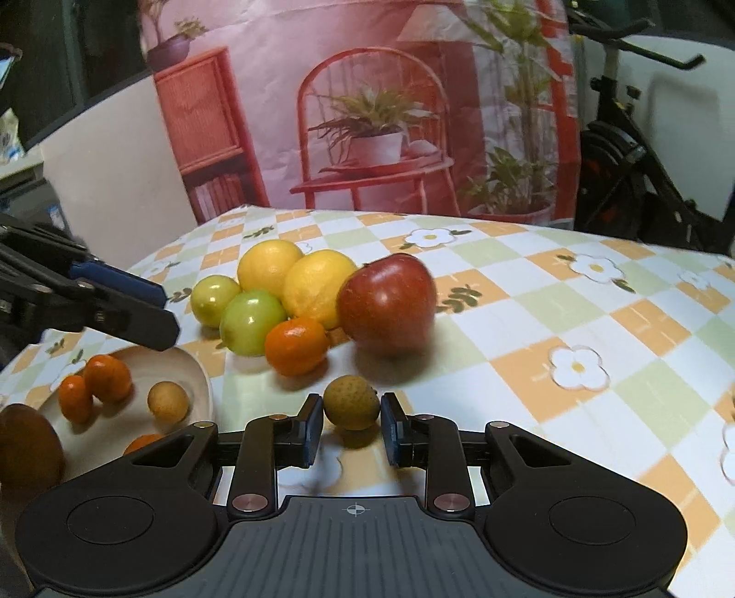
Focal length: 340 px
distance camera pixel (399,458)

4.0 inches

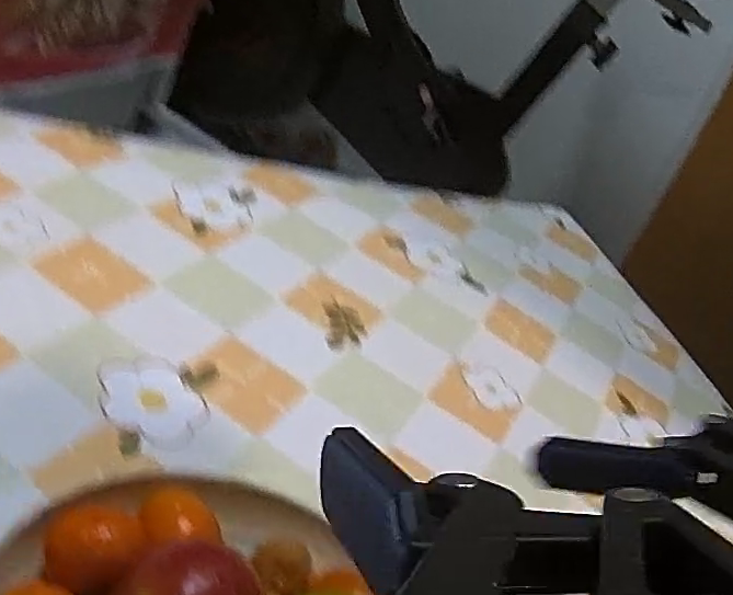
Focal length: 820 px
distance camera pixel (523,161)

65.7 inches

